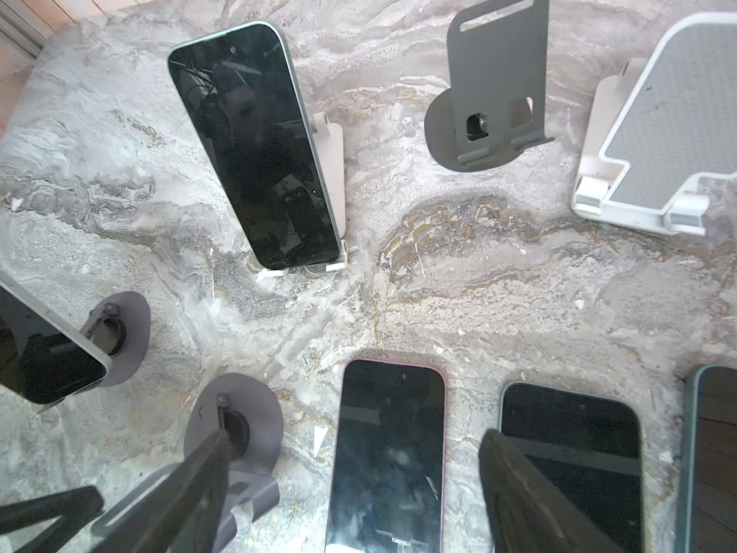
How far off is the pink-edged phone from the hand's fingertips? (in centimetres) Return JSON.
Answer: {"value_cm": 12.5}
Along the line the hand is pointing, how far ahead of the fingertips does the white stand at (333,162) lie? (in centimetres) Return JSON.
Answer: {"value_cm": 22.5}
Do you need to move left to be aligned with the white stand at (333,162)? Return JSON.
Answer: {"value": true}
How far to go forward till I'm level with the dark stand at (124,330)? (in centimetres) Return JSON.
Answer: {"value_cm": 17.9}
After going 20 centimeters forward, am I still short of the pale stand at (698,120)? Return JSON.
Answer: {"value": false}
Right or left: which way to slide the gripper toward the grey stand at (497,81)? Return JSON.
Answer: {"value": "right"}
